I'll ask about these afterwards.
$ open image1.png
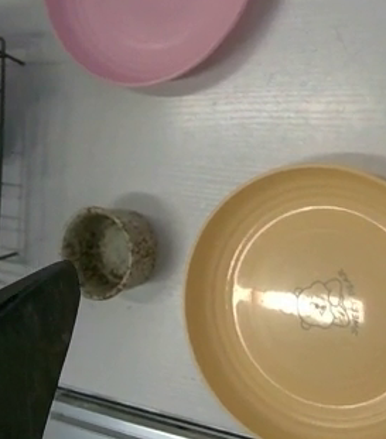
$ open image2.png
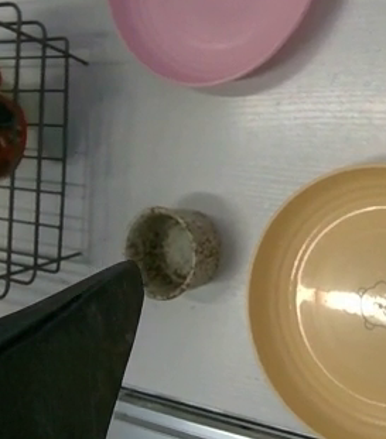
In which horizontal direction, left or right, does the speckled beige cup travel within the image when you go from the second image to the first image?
Left
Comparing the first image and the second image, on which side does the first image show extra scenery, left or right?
Right
